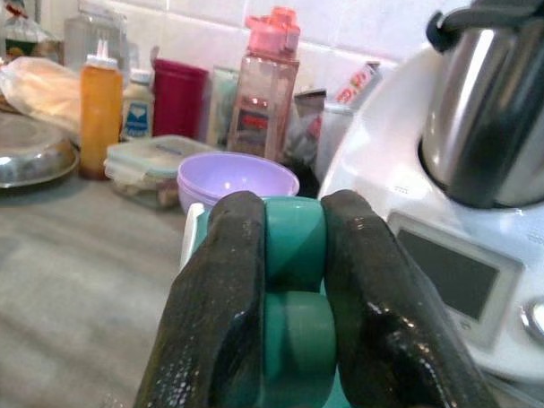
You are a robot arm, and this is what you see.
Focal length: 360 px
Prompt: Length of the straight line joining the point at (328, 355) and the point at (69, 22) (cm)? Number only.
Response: 93.7

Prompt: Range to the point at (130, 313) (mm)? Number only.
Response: 301

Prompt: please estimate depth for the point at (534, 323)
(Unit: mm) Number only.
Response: 297

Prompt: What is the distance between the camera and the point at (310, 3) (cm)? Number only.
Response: 63.7

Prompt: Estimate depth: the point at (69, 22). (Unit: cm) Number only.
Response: 77.0

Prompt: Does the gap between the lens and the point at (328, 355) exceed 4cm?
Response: Yes.

